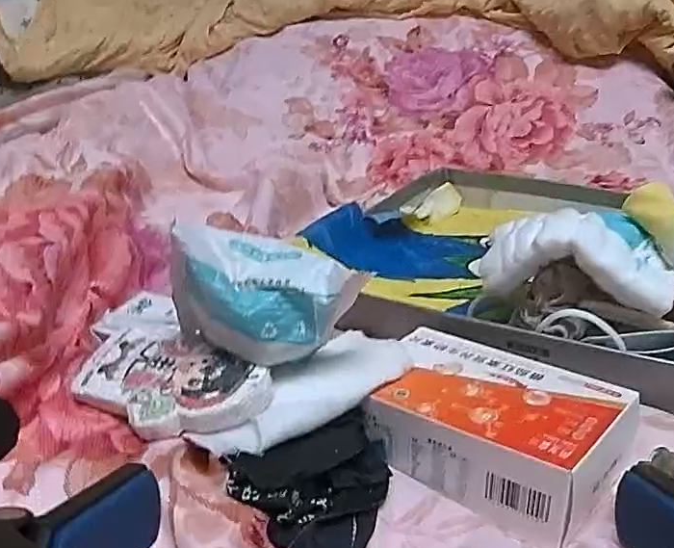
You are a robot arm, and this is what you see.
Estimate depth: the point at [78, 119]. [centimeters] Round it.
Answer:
It's 55 centimeters away.
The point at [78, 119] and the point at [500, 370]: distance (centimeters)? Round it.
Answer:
That's roughly 40 centimeters.
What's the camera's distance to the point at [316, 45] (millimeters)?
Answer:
I'd estimate 866 millimeters.
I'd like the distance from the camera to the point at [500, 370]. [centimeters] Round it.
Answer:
I'd estimate 34 centimeters.
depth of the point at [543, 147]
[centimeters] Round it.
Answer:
Roughly 75 centimeters.
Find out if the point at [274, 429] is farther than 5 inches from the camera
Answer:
yes
